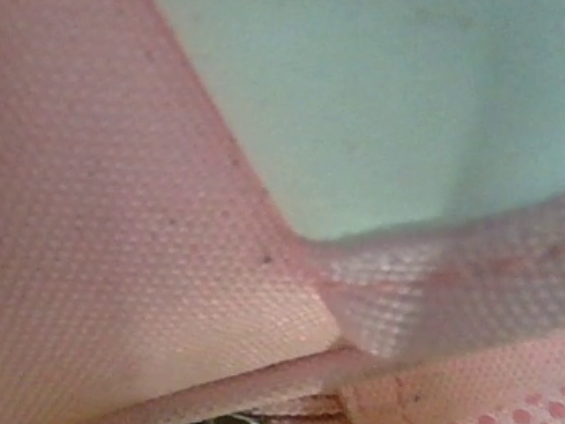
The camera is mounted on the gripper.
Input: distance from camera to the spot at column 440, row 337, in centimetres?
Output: It's roughly 6.4 cm from the lens.
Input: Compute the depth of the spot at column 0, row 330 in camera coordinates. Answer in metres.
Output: I'd say 0.065 m.
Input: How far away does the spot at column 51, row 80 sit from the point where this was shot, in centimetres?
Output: Depth: 6.0 cm.
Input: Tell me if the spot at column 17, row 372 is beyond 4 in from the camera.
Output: No.
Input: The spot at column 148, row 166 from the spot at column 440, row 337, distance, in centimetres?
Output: ~3.3 cm
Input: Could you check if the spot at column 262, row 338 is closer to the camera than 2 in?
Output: No.
